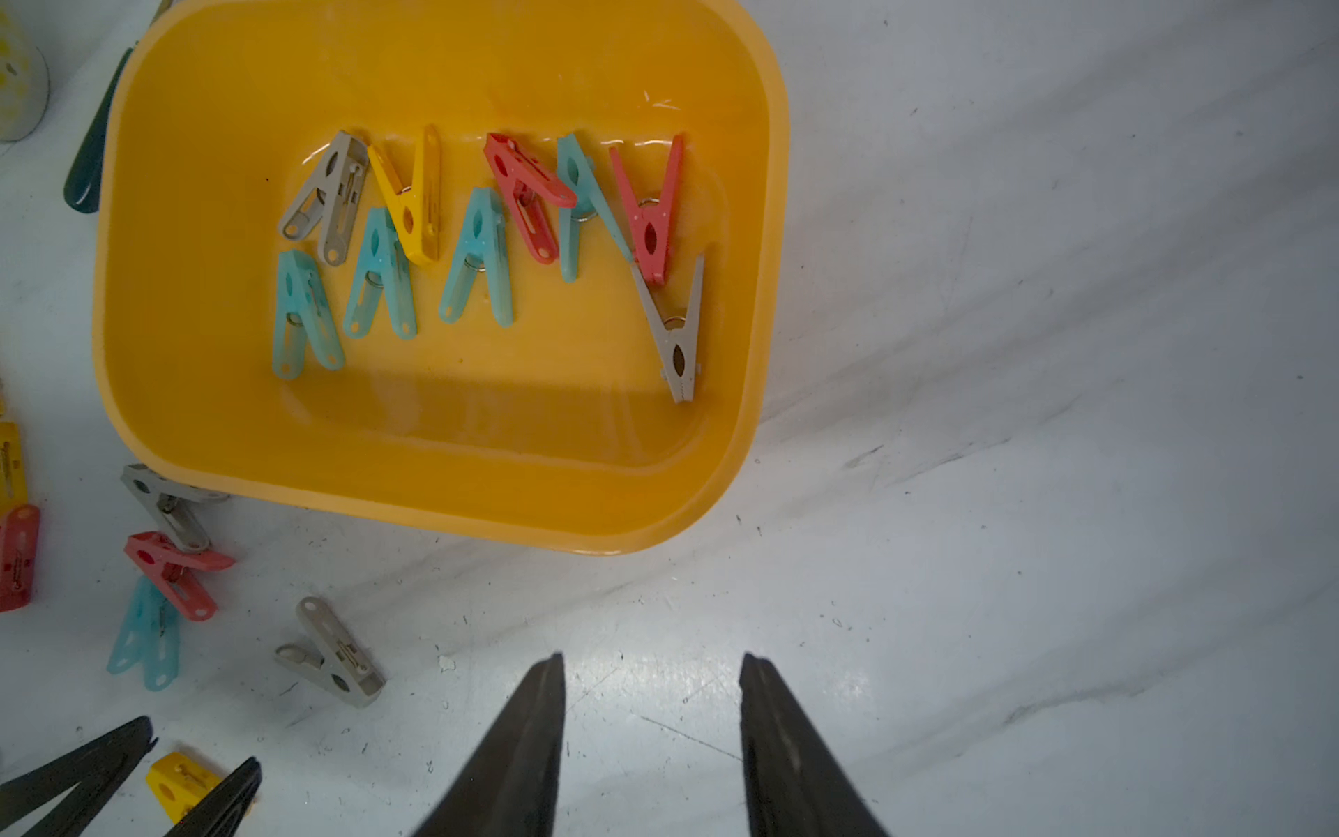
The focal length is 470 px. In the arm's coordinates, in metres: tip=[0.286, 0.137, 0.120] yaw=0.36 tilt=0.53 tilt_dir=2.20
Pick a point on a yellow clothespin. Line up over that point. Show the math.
Yellow clothespin: pixel (178, 780)
Going straight down, the gripper lands at: (698, 557)
Error right in the image ≈ -0.260 m
Error up in the image ≈ -0.114 m
Image right, in the arm's axes = (cos(yaw), sin(yaw)) = (cos(0.36), sin(0.36)) = (0.936, 0.352)
Image up, in the arm's axes = (-sin(yaw), cos(yaw)) = (-0.352, 0.936)
Move = error right × image right + error up × image up = -0.260 × (0.936, 0.352) + (-0.114) × (-0.352, 0.936) = (-0.203, -0.198) m
New position = tip + move = (0.286, 0.137) + (-0.203, -0.198) = (0.083, -0.061) m
Distance to move = √((-0.203)² + (-0.198)²) = 0.284 m
Lined up to begin with (within 0.02 m)? 0.284 ≥ 0.02, so no
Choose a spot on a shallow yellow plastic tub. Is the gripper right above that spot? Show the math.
Shallow yellow plastic tub: pixel (523, 434)
Going straight down, the gripper lands at: (698, 557)
Error right in the image ≈ -0.076 m
Error up in the image ≈ 0.049 m
Image right, in the arm's axes = (cos(yaw), sin(yaw)) = (cos(0.36), sin(0.36)) = (0.936, 0.352)
Image up, in the arm's axes = (-sin(yaw), cos(yaw)) = (-0.352, 0.936)
Move = error right × image right + error up × image up = -0.076 × (0.936, 0.352) + 0.049 × (-0.352, 0.936) = (-0.088, 0.019) m
New position = tip + move = (0.286, 0.137) + (-0.088, 0.019) = (0.198, 0.156) m
Distance to move = √((-0.088)² + 0.019²) = 0.090 m
Lined up (within 0.02 m)? 0.090 ≥ 0.02, so no
